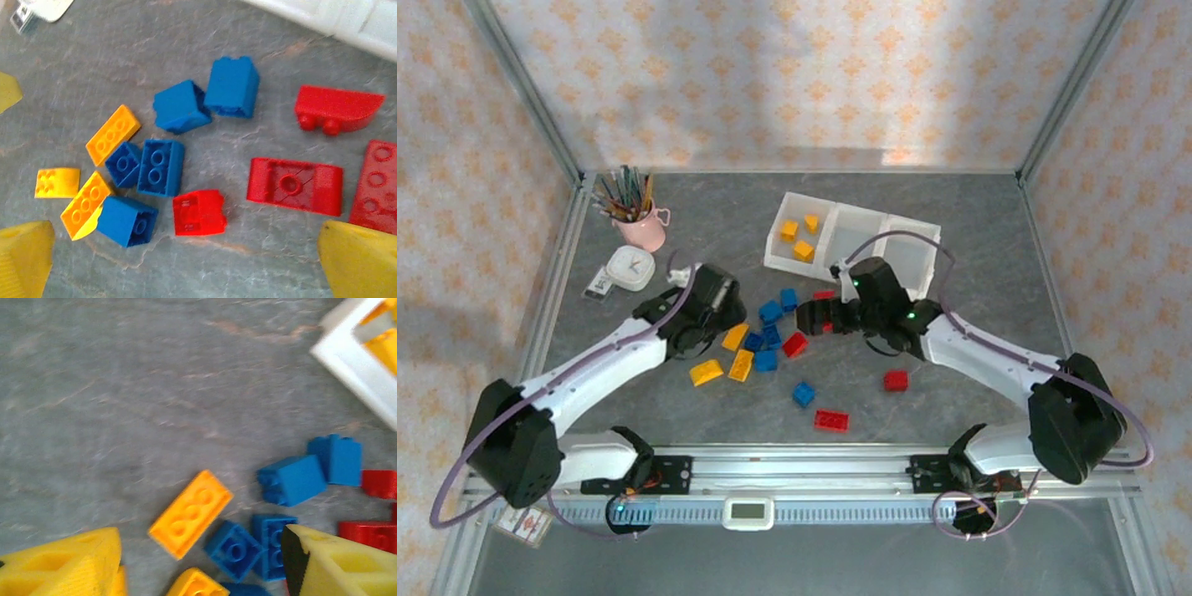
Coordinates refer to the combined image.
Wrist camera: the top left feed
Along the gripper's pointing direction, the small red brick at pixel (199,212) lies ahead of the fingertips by 74 mm.
